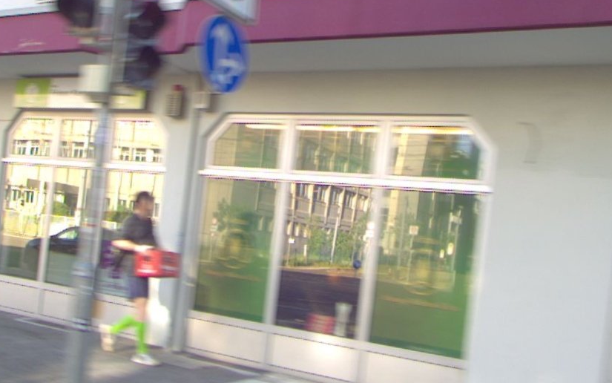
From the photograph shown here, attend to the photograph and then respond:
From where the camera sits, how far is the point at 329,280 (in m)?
11.2

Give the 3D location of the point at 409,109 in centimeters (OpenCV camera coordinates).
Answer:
(108, -81, 796)

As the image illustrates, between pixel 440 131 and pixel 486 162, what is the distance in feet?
1.99

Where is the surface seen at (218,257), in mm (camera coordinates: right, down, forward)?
(-1088, 780, 8935)

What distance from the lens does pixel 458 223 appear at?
7.70 meters

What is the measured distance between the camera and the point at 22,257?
14.2 meters

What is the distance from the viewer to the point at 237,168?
8.93 meters

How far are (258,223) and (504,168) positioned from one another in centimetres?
289

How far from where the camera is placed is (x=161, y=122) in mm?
9435

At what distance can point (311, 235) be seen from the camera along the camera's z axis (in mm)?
8756

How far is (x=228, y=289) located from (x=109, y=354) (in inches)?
63.7

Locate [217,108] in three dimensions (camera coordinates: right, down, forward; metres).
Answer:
(-1.10, -0.96, 9.07)

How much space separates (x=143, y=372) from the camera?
24.0 feet

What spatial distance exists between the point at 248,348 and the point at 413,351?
6.68ft

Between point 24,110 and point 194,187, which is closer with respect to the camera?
point 194,187

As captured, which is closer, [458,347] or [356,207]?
[458,347]

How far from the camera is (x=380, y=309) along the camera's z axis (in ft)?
26.0

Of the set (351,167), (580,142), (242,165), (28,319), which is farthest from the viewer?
(28,319)

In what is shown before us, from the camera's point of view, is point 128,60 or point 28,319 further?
point 28,319

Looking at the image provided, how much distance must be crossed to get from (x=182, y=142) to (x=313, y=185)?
6.01 feet

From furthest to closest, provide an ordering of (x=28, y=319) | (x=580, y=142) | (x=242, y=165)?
(x=28, y=319)
(x=242, y=165)
(x=580, y=142)

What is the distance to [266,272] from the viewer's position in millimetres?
8597

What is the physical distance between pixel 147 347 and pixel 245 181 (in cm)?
225
